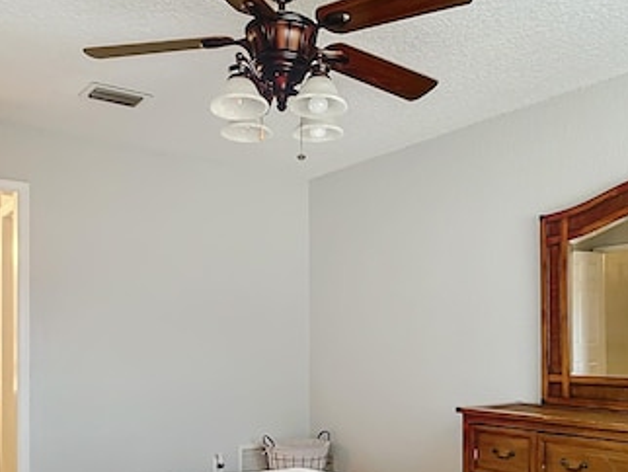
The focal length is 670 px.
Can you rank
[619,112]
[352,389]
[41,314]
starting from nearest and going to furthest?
[619,112] → [41,314] → [352,389]

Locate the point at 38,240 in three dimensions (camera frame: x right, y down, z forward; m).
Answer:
(-1.57, 0.04, 3.81)

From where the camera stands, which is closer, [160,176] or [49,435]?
[49,435]

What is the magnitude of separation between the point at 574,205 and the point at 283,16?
1.98 meters

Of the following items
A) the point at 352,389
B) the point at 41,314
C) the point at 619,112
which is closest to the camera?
the point at 619,112

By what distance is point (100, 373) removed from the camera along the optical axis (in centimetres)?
392

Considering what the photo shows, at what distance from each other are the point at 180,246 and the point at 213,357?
0.76 metres

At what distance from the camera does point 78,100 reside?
345 cm

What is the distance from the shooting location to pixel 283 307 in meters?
4.81

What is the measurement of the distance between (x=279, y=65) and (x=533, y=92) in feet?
5.96

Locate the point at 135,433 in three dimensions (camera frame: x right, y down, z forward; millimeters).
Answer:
(-1104, 1223, 4001)

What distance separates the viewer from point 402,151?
4291mm

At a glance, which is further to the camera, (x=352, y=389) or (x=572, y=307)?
(x=352, y=389)

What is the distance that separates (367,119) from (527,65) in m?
0.93

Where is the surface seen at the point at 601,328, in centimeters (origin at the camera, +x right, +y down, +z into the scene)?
(134, 44, 315)

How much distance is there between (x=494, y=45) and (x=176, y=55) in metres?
1.30

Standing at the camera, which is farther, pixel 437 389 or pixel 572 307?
pixel 437 389

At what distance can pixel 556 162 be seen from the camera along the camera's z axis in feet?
11.3

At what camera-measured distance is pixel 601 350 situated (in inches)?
123

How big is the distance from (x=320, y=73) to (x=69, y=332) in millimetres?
2464

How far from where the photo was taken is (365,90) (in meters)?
3.29

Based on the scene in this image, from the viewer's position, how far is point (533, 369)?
3.39 meters

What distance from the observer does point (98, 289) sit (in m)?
3.99
